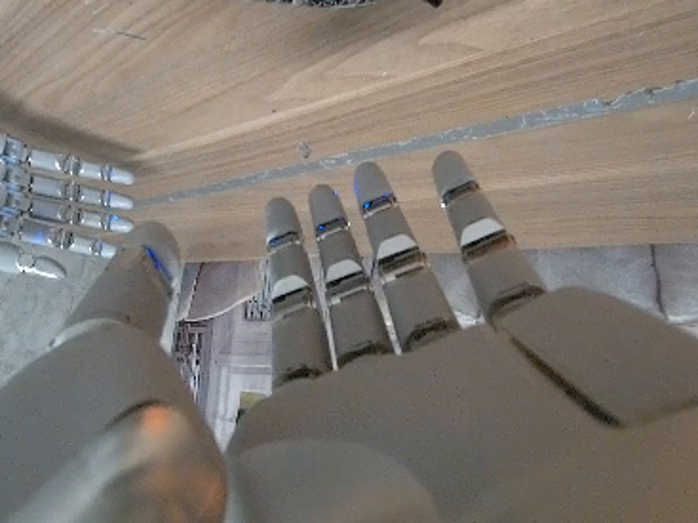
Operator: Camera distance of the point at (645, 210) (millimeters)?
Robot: 437 millimeters
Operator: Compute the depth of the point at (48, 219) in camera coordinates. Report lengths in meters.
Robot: 0.378 meters
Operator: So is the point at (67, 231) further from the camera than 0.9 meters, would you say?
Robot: No
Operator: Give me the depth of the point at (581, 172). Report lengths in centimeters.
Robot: 38.8 centimeters
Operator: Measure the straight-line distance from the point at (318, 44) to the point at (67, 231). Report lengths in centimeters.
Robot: 29.6 centimeters
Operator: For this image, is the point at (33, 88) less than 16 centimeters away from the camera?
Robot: No
